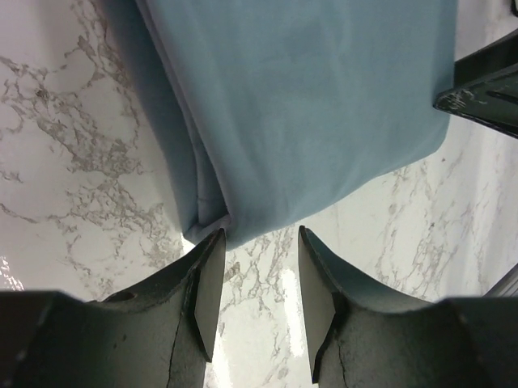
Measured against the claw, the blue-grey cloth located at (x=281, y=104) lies right.
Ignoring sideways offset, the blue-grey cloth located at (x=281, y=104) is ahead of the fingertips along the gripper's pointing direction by 6.5 centimeters.
